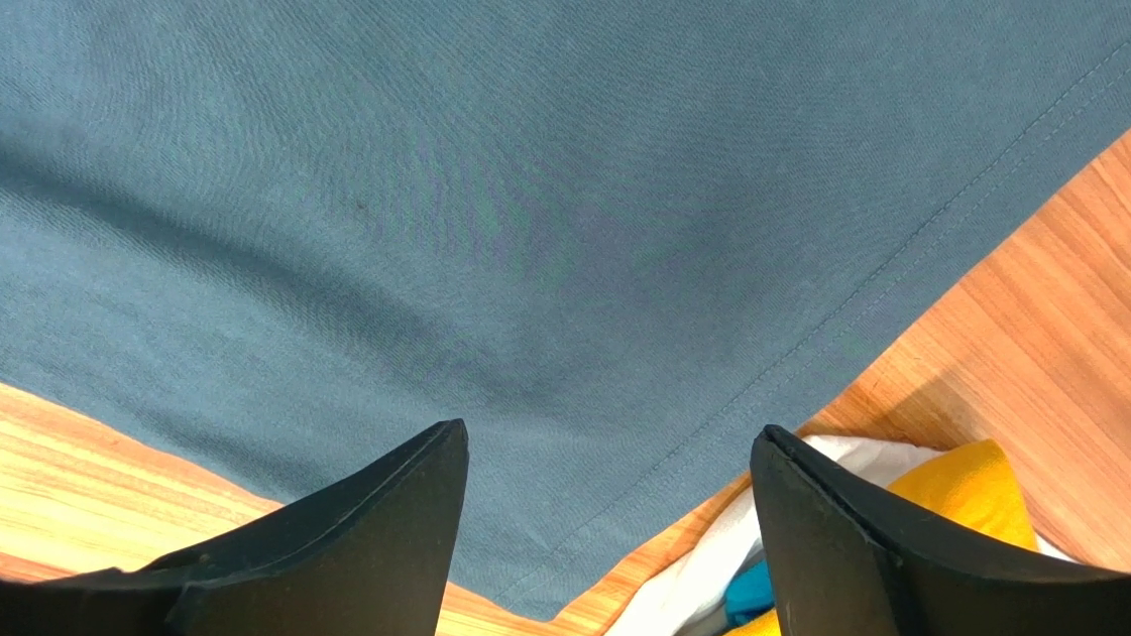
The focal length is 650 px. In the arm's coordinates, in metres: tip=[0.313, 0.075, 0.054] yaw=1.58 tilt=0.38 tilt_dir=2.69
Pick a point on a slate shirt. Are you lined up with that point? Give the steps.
Slate shirt: at (548, 227)
Going straight down, the gripper lands at: (583, 349)
Gap right in the image: about -0.008 m
Gap up in the image: about 0.037 m
Image right, in the arm's axes = (cos(yaw), sin(yaw)) = (cos(1.58), sin(1.58)) = (-0.009, 1.000)
Image up, in the arm's axes = (-sin(yaw), cos(yaw)) = (-1.000, -0.009)
Move = gap right * image right + gap up * image up = -0.008 * (-0.009, 1.000) + 0.037 * (-1.000, -0.009) = (-0.037, -0.008) m
Target = tip + move = (0.313, 0.075) + (-0.037, -0.008) = (0.276, 0.067) m
Length of the move = sqrt((-0.037)^2 + (-0.008)^2) = 0.038 m
Lined up (within 0.02 m)? 0.038 >= 0.02, so no
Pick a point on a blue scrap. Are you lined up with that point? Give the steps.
Blue scrap: at (750, 590)
Going straight down, the gripper lands at: (583, 349)
Gap right in the image: about 0.049 m
Gap up in the image: about -0.084 m
Image right, in the arm's axes = (cos(yaw), sin(yaw)) = (cos(1.58), sin(1.58)) = (-0.009, 1.000)
Image up, in the arm's axes = (-sin(yaw), cos(yaw)) = (-1.000, -0.009)
Move = gap right * image right + gap up * image up = 0.049 * (-0.009, 1.000) + (-0.084) * (-1.000, -0.009) = (0.084, 0.050) m
Target = tip + move = (0.313, 0.075) + (0.084, 0.050) = (0.397, 0.125) m
Length of the move = sqrt(0.084^2 + 0.050^2) = 0.098 m
Lined up (within 0.02 m)? 0.098 >= 0.02, so no
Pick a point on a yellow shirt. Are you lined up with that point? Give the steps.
Yellow shirt: at (957, 492)
Going straight down, the gripper lands at: (583, 349)
Gap right in the image: about 0.103 m
Gap up in the image: about -0.039 m
Image right, in the arm's axes = (cos(yaw), sin(yaw)) = (cos(1.58), sin(1.58)) = (-0.009, 1.000)
Image up, in the arm's axes = (-sin(yaw), cos(yaw)) = (-1.000, -0.009)
Move = gap right * image right + gap up * image up = 0.103 * (-0.009, 1.000) + (-0.039) * (-1.000, -0.009) = (0.038, 0.103) m
Target = tip + move = (0.313, 0.075) + (0.038, 0.103) = (0.351, 0.178) m
Length of the move = sqrt(0.038^2 + 0.103^2) = 0.110 m
Lined up (within 0.02 m)? 0.110 >= 0.02, so no
